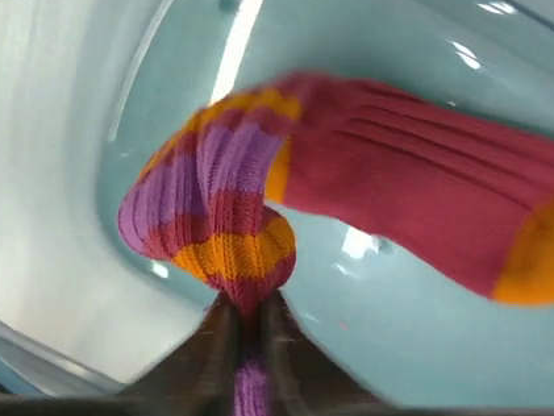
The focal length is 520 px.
the translucent teal plastic tub near <15, 173> depth value: 28.3 cm.
depth to the surface at <400, 4>: 20.9 cm.
range to the surface at <353, 400>: 7.3 cm.
the surface at <207, 75> depth value: 23.8 cm.
farther object (the surface at <483, 66> | the surface at <125, 153>): The surface at <125, 153>.
camera range to the surface at <238, 320>: 12.1 cm.
line length the translucent teal plastic tub near <15, 173> to the surface at <125, 153>: 7.1 cm.
